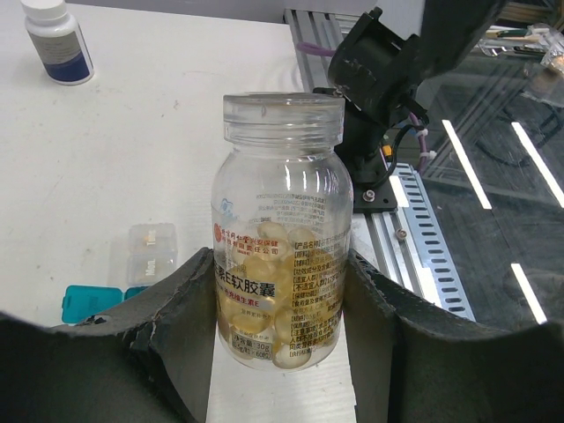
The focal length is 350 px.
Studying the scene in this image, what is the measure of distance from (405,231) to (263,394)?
224mm

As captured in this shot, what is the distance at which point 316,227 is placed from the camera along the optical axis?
0.11 m

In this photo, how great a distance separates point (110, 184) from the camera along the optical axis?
34.7 centimetres

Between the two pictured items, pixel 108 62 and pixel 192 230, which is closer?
pixel 192 230

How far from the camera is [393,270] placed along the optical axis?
0.35 meters

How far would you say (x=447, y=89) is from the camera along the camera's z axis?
0.54 metres

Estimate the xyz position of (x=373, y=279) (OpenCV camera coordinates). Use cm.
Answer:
(2.8, 2.0, 10.6)

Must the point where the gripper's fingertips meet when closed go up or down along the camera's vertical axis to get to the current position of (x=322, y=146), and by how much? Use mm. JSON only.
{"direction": "up", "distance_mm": 39}

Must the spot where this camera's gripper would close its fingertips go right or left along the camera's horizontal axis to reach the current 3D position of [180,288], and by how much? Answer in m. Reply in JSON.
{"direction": "left", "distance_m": 0.029}

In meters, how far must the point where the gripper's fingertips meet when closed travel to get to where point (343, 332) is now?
0.19

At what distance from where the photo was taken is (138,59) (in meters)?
0.45

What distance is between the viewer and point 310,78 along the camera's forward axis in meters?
0.49

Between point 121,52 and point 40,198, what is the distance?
23.9 cm

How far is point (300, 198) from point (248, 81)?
40.5 centimetres

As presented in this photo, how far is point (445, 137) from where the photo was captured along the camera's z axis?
0.47 m

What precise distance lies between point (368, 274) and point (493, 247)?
0.35m

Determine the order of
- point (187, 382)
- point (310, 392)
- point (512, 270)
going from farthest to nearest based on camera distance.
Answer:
point (512, 270) → point (310, 392) → point (187, 382)

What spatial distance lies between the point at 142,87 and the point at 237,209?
39.0cm

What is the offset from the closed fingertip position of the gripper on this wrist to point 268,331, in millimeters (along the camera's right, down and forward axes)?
(-5, 21, -34)

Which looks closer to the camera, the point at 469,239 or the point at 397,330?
the point at 397,330

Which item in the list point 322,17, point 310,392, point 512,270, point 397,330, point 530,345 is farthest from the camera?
point 322,17

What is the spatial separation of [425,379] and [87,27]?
1.908 feet

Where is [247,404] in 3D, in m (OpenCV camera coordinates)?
(-0.027, 0.146, 0.265)

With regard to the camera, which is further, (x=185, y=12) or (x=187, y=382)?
(x=185, y=12)

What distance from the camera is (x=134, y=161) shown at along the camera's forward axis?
0.37 meters

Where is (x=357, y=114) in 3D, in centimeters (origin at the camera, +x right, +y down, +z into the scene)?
(7.6, -10.2, 34.9)

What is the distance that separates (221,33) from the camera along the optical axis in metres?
0.52
